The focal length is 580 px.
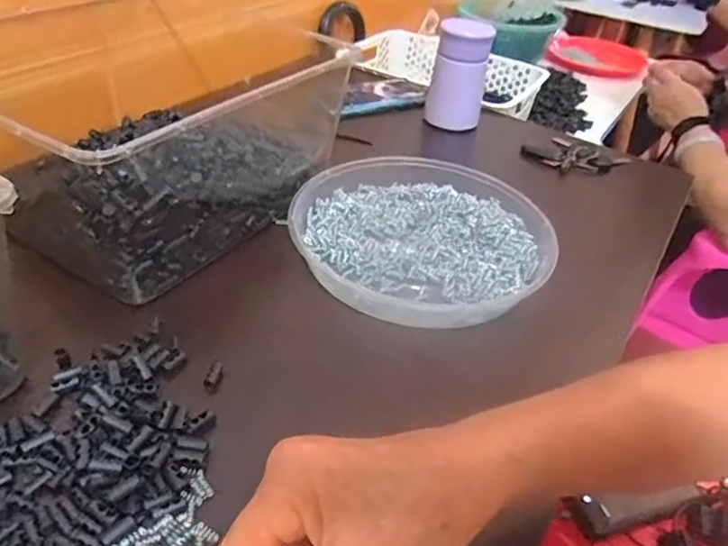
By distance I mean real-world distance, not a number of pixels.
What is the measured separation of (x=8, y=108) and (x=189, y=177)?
28.5 centimetres

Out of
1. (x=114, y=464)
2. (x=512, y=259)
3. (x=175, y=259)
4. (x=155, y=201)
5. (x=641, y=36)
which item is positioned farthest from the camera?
(x=641, y=36)

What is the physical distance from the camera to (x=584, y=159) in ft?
2.329

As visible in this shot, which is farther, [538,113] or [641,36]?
[641,36]

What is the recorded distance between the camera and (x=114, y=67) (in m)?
0.671

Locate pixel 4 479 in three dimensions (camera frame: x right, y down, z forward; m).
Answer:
(-0.203, 0.117, 0.330)

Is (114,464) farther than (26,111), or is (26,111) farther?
(26,111)

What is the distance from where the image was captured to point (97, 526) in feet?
1.026

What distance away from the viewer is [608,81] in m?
1.291

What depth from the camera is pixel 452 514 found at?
209 mm

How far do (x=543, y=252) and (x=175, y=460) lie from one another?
355 mm

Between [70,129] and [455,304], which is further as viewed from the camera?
[70,129]

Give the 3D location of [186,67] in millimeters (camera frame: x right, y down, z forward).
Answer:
(-232, -268, 759)

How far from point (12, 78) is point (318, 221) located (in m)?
0.340

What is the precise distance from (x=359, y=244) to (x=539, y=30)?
966mm

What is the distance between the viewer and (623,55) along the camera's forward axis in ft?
4.939

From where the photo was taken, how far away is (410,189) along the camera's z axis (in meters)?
0.608

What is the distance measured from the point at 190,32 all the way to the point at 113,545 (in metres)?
0.627

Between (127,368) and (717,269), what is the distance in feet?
2.692

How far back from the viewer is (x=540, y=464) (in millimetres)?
234

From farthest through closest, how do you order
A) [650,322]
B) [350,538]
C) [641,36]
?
[641,36] > [650,322] > [350,538]

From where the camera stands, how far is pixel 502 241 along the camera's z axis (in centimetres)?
54.2

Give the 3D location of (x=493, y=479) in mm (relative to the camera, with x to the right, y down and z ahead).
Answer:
(48, 77, 218)
